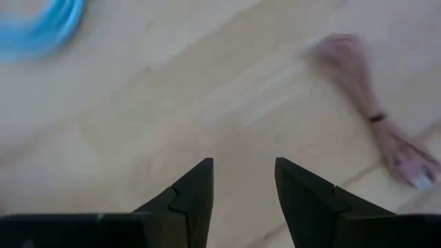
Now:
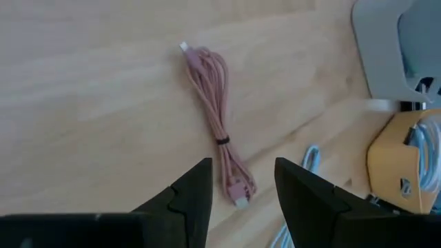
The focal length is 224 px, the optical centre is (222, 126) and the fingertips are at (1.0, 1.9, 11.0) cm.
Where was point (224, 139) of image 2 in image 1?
[377, 116]
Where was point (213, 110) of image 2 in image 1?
[358, 90]
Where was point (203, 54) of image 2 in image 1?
[333, 40]
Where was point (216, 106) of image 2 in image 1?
[360, 85]
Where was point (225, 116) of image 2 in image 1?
[373, 92]
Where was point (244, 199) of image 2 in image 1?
[424, 178]
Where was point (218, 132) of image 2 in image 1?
[368, 111]
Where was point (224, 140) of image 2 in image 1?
[378, 117]
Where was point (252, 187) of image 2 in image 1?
[433, 164]
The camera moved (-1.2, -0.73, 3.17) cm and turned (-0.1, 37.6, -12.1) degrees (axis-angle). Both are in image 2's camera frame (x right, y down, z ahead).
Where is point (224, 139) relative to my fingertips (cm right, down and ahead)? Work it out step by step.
In image 1: (377, 116)
Lens distortion: small, but the parallax is too slight for a reliable depth
Depth ~ 21.7 cm
Right of the camera = (x - centre x) * depth / focal length = (224 - 222) * 21.7 / 224 = 0.2 cm
Down from the camera = (y - centre y) * depth / focal length = (139 - 126) * 21.7 / 224 = 1.3 cm
From the fingertips = (right, down, depth) - fingertips = (0.2, 1.3, 21.7) - (1.0, 1.9, 11.0) = (-0.8, -0.6, 10.7) cm
Between the fingers? no
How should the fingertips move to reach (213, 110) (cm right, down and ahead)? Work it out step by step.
In image 1: (358, 90)
Lens distortion: small, but the parallax is too slight for a reliable depth
Depth ~ 20.8 cm
Right of the camera = (x - centre x) * depth / focal length = (213 - 222) * 20.8 / 224 = -0.8 cm
Down from the camera = (y - centre y) * depth / focal length = (110 - 126) * 20.8 / 224 = -1.5 cm
From the fingertips = (right, down, depth) - fingertips = (-0.8, -1.5, 20.8) - (1.0, 1.9, 11.0) = (-1.8, -3.4, 9.8) cm
Between the fingers? no
